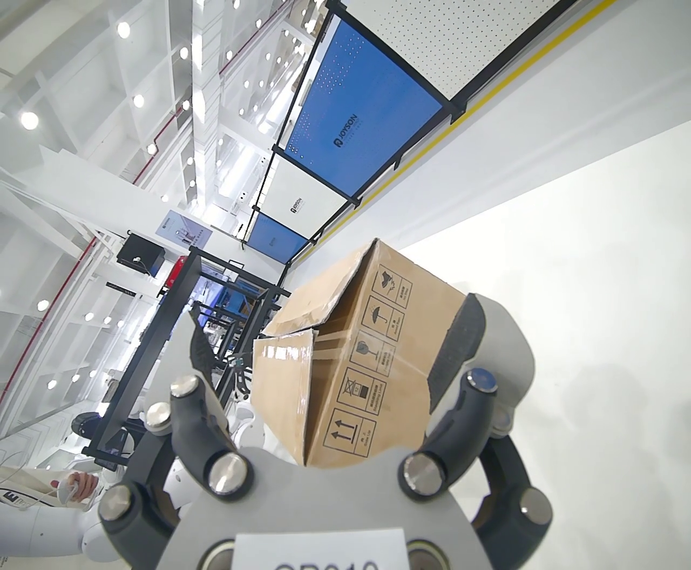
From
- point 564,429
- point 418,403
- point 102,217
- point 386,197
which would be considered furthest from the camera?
point 102,217

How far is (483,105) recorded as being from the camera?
172.2 cm

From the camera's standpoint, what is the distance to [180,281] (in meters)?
0.940

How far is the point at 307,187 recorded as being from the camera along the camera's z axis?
3.384 metres

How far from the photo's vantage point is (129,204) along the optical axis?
3519 millimetres

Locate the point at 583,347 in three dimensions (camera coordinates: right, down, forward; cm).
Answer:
(21.1, 5.3, 21.3)

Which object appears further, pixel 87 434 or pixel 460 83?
pixel 460 83

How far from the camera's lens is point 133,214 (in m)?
3.519

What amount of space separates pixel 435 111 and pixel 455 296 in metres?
2.382

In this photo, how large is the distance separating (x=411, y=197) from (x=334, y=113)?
1.142 metres

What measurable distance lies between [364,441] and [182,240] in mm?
4160

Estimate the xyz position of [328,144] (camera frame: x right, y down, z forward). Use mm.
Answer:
(-108, -1488, 2731)

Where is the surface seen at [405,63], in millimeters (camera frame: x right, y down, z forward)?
(499, -1642, 1828)

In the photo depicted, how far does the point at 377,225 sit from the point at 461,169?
0.921m

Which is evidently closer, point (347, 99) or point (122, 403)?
point (122, 403)

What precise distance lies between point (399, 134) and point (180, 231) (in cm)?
315.8

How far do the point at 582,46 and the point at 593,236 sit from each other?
1.730 metres

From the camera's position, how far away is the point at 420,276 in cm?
30.2

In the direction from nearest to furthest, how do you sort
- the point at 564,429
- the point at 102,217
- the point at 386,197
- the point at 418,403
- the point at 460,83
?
the point at 564,429, the point at 418,403, the point at 460,83, the point at 386,197, the point at 102,217

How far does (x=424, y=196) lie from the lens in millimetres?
1864

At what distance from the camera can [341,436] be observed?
0.777 ft

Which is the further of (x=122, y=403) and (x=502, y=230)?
(x=122, y=403)

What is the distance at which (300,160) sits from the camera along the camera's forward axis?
9.969 feet
